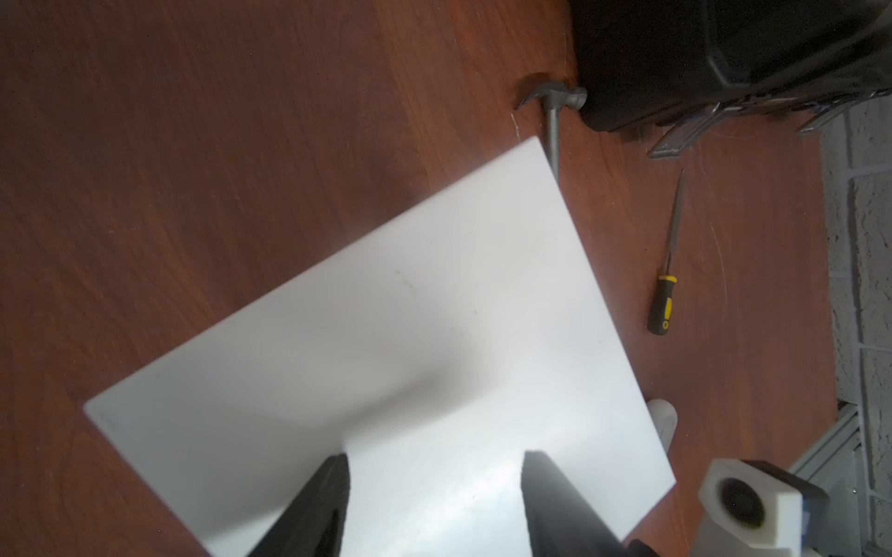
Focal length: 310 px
**Is the yellow-handled screwdriver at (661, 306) on the gripper's right or left side?**
right

**Along the approach axis only, how far from the fingertips to the yellow-handled screwdriver in cm? Number only.**
22.9

